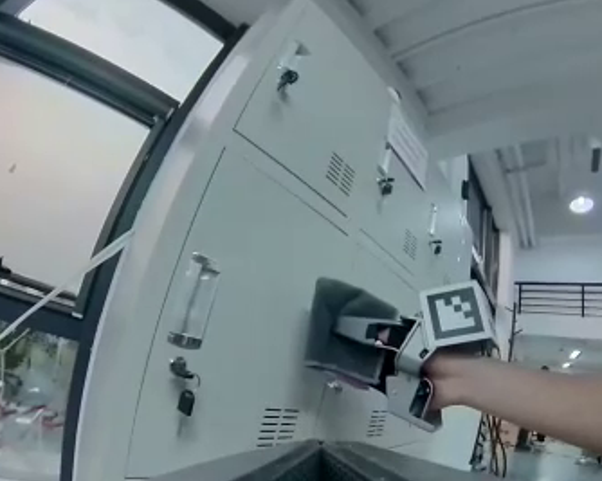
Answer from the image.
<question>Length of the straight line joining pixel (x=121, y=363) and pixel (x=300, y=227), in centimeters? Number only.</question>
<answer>30.3</answer>
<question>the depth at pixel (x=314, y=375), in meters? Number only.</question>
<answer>0.399</answer>
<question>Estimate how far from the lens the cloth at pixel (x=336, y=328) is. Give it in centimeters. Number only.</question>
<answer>34.2</answer>
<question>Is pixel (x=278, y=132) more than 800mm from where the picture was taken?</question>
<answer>no</answer>
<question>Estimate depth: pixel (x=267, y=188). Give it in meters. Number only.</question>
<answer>0.398</answer>
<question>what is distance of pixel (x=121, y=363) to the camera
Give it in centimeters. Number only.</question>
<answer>23.4</answer>
